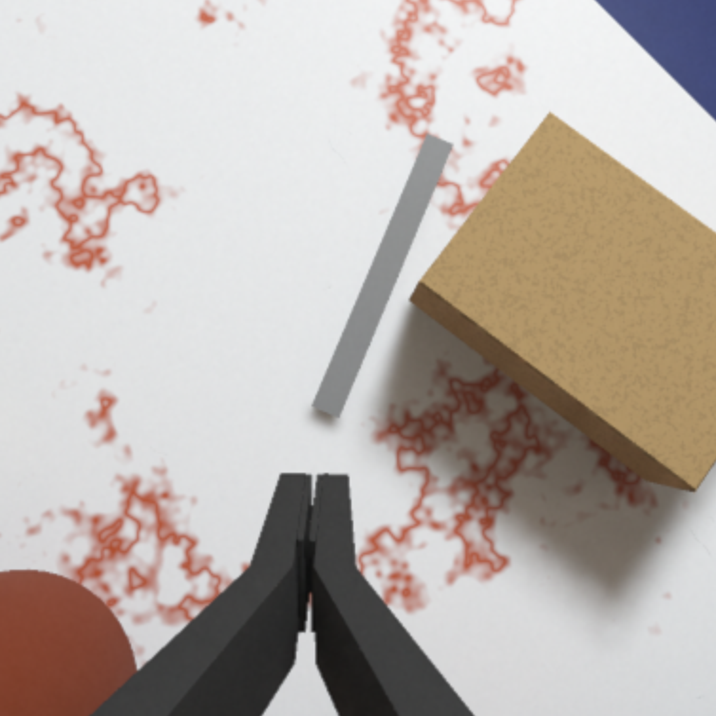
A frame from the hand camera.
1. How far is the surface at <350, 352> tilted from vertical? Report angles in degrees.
90
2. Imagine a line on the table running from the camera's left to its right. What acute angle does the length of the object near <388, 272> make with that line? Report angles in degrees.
67
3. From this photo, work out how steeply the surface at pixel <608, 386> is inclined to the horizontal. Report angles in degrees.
0
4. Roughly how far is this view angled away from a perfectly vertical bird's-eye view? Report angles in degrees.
4
